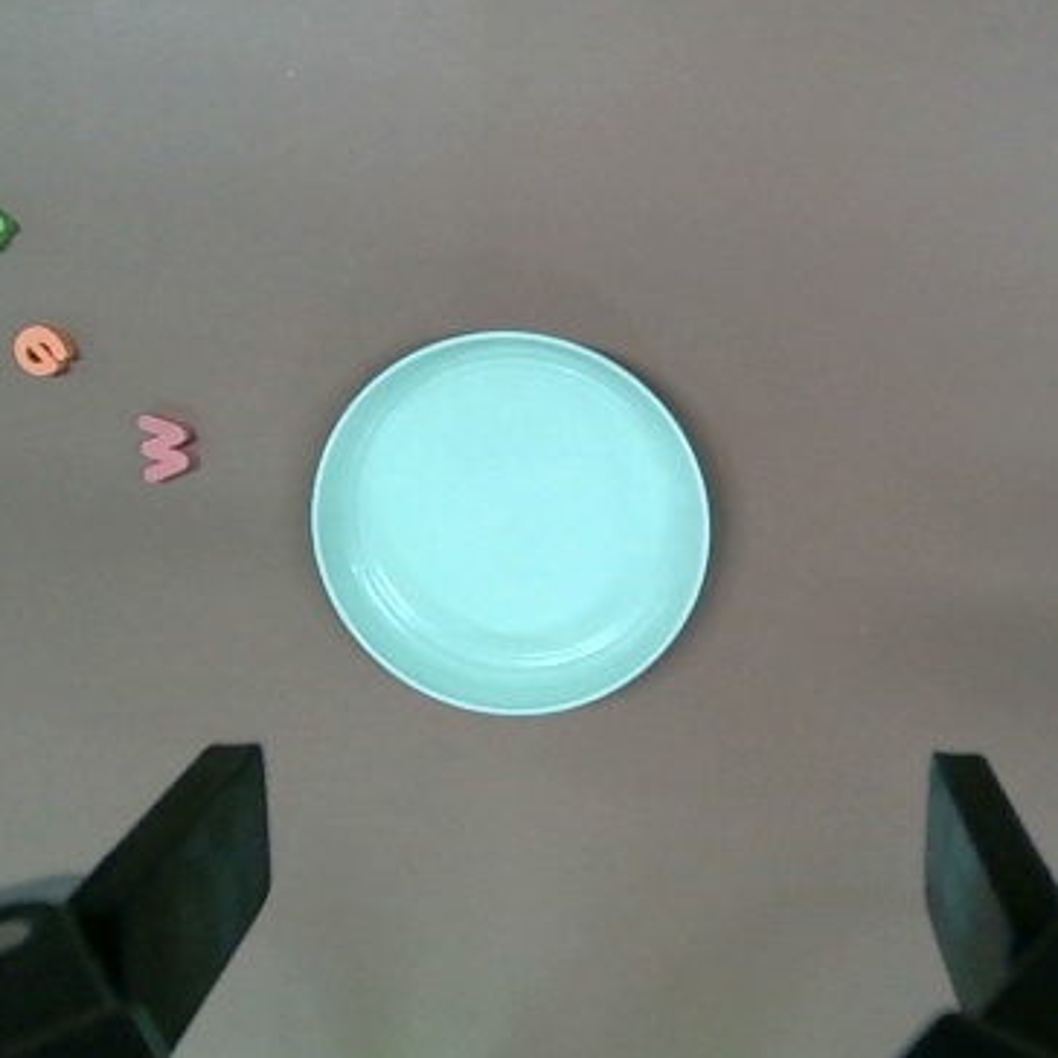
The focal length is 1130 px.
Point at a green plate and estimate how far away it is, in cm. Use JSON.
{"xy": [510, 518], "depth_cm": 58.1}
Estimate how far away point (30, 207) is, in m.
0.567
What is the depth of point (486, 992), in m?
0.634
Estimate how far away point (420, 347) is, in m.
0.571
